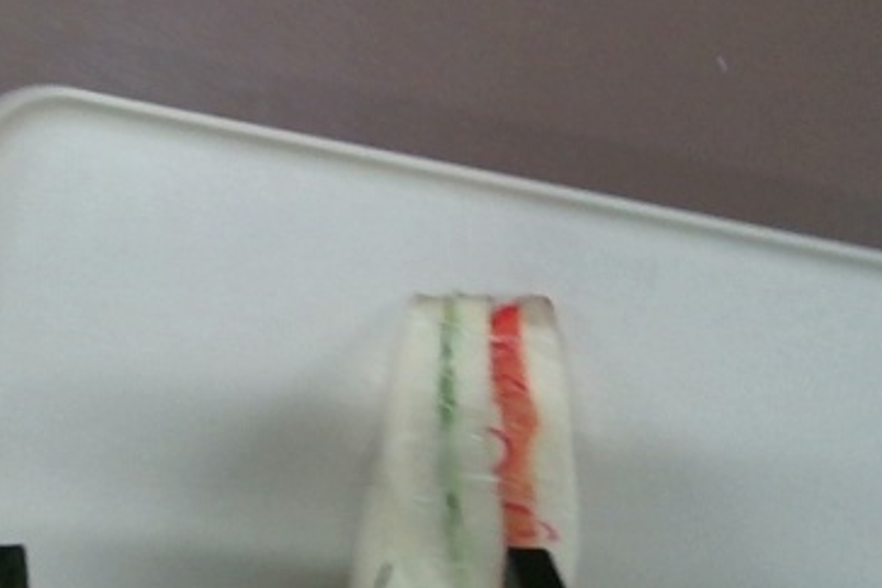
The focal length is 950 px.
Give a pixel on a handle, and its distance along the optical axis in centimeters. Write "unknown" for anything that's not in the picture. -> unknown
